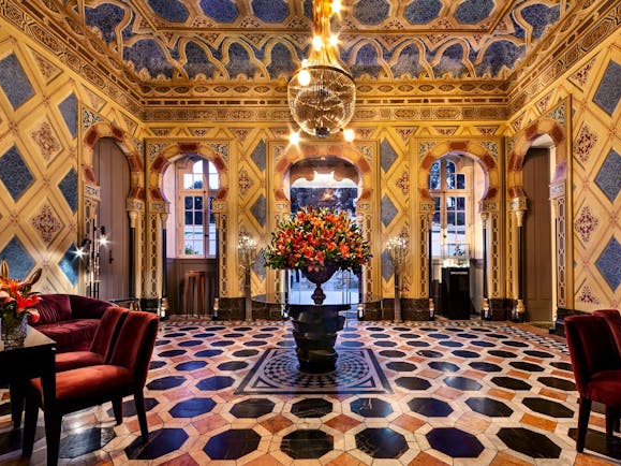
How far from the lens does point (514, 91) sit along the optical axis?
23.1 ft

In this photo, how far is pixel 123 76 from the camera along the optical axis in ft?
22.2

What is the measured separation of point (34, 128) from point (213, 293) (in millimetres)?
4867

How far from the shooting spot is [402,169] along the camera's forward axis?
24.2 feet

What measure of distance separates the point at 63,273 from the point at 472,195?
8734mm

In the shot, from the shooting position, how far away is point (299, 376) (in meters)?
3.90

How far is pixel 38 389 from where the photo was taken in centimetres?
232

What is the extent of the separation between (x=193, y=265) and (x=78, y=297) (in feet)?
12.0

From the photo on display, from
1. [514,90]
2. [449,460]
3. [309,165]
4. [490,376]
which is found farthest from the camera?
[309,165]

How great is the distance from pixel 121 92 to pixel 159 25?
5.05 ft

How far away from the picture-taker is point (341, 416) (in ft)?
9.66

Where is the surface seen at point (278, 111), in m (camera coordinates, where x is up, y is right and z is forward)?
(2.76, -0.73, 7.49)

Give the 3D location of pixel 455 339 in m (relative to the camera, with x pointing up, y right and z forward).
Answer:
(-1.80, 2.44, 5.53)

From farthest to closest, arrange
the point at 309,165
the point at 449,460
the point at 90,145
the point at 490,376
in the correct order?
the point at 309,165 > the point at 90,145 > the point at 490,376 > the point at 449,460

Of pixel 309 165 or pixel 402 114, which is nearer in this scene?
pixel 402 114

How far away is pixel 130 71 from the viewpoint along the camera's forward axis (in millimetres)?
6954

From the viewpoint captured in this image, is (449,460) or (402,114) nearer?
(449,460)

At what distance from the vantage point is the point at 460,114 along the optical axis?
24.1ft

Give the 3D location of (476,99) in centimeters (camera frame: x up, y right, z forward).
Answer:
(298, 371, 732)

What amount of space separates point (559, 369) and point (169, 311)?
24.6 feet

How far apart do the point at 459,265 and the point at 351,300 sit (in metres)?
4.70

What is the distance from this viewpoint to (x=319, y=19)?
12.9 feet
